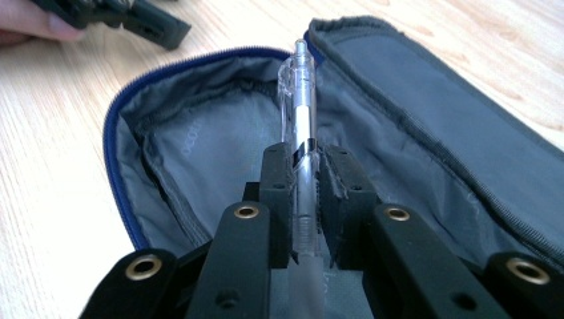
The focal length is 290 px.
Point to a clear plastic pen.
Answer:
(301,120)

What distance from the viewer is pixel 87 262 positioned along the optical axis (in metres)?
0.14

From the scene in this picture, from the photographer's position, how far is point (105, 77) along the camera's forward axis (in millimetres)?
203

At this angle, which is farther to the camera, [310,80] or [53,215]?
[53,215]

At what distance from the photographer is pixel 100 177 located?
16.6cm

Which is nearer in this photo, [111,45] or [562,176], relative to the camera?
[562,176]

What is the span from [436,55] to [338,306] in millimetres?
206

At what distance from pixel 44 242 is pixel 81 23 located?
0.12 meters

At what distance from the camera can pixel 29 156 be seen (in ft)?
0.56

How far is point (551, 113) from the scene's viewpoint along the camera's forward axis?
20.7 centimetres

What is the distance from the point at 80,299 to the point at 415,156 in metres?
0.18

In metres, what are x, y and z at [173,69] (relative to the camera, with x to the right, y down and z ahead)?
(-0.055, -0.045, 0.146)

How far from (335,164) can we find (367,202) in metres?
0.02

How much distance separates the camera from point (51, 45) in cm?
21.4

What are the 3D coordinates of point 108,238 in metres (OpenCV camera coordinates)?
(-0.091, 0.042, 0.150)

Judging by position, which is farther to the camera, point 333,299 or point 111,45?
point 111,45

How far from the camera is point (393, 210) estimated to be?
73 mm

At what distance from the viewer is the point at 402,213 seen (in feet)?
0.24
